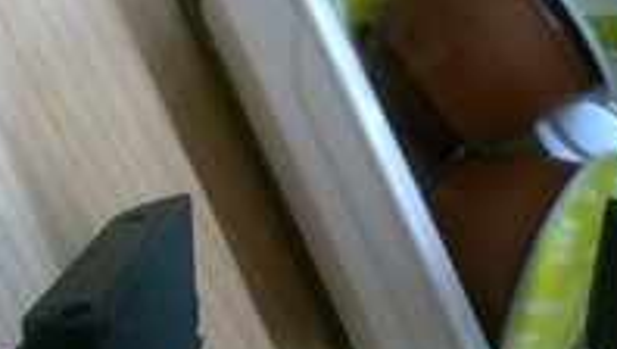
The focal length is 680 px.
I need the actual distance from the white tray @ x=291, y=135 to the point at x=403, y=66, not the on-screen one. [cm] 2.7 cm.
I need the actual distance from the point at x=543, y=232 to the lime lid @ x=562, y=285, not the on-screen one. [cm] 2.2 cm.
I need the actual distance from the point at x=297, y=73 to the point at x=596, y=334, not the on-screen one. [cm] 6.9 cm.
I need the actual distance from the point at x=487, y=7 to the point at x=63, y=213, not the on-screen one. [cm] 9.4 cm.
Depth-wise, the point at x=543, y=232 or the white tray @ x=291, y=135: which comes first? The point at x=543, y=232.
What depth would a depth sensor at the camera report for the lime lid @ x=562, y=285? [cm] 12.3 cm.
